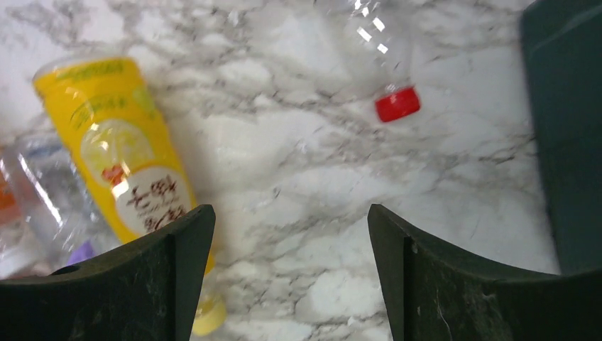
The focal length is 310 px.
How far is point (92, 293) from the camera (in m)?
0.06
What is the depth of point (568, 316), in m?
0.04
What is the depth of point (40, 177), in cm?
24.2
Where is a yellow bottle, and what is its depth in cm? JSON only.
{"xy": [91, 87], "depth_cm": 19.5}
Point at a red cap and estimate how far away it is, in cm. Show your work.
Position in the image: (397, 104)
Edges: (378, 113), (417, 97)
Apparent size = √((417 − 378)² + (113 − 97)²) = 42 px
Actual size ≈ 2.9 cm
Distance = focal length × actual size / apparent size = 310 × 2.9 / 42 = 21.4 cm
